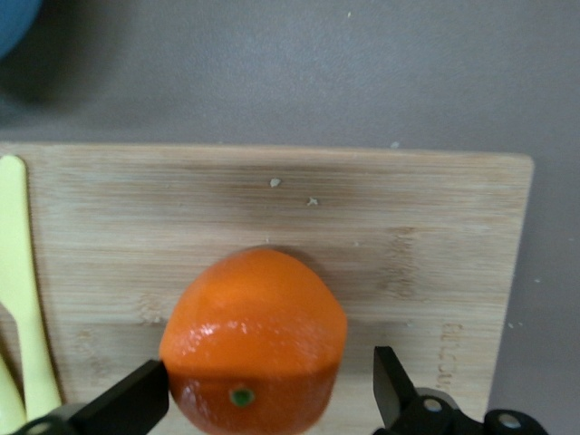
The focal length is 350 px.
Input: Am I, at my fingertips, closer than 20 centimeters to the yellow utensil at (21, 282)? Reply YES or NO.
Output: YES
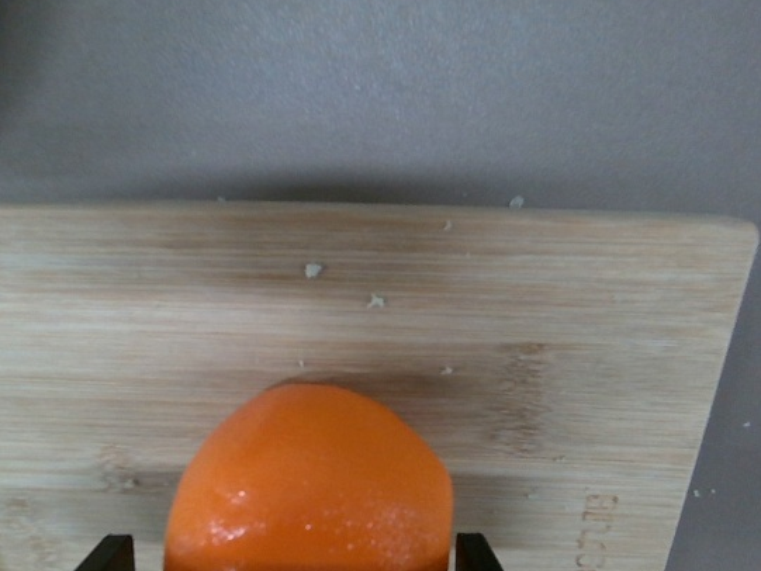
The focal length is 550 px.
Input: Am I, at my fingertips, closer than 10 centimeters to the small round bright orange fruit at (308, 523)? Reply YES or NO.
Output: YES
